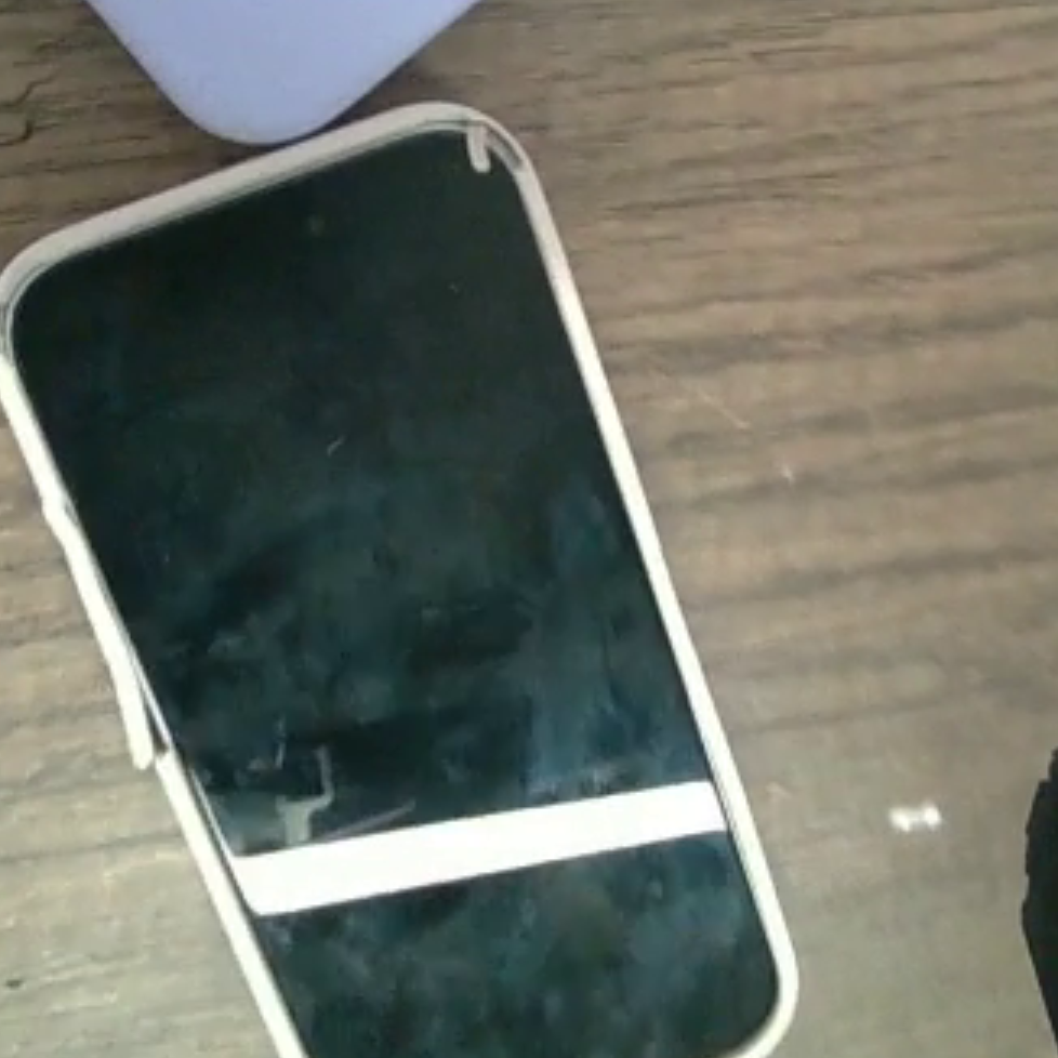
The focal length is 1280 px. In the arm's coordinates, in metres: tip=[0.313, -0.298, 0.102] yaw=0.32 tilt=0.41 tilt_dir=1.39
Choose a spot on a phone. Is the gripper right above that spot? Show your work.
Phone: at (303, 384)
Spot straight below the gripper: (318, 595)
Offset right in the image ≈ -0.001 m
Offset up in the image ≈ 0.029 m
Image right, in the arm's axes = (cos(yaw), sin(yaw)) = (cos(0.32), sin(0.32)) = (0.949, 0.315)
Image up, in the arm's axes = (-sin(yaw), cos(yaw)) = (-0.315, 0.949)
Move = offset right × image right + offset up × image up = -0.001 × (0.949, 0.315) + 0.029 × (-0.315, 0.949) = (-0.010, 0.027) m
Target = tip + move = (0.313, -0.298) + (-0.010, 0.027) = (0.303, -0.271) m
Distance to move = √((-0.010)² + 0.027²) = 0.029 m
Lined up (within 0.02 m)? 0.029 ≥ 0.02, so no
